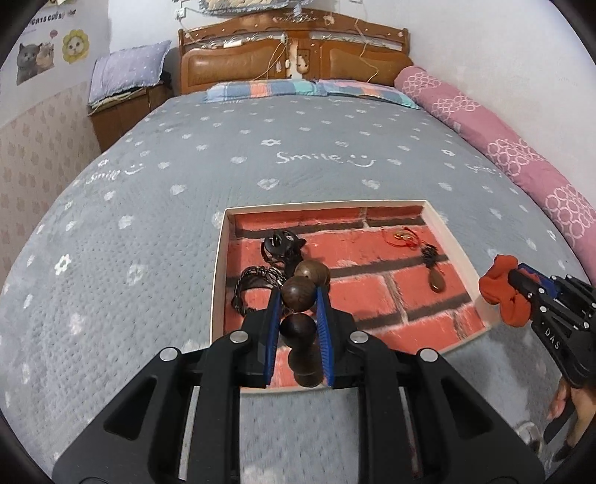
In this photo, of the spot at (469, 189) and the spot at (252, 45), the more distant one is the spot at (252, 45).
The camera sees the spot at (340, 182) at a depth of 43.8 centimeters.
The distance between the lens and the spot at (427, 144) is 66.1 centimeters.
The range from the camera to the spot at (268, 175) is 45.2 centimeters.
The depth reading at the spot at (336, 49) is 123.4 centimeters.
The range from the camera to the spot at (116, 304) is 22.7 centimeters.
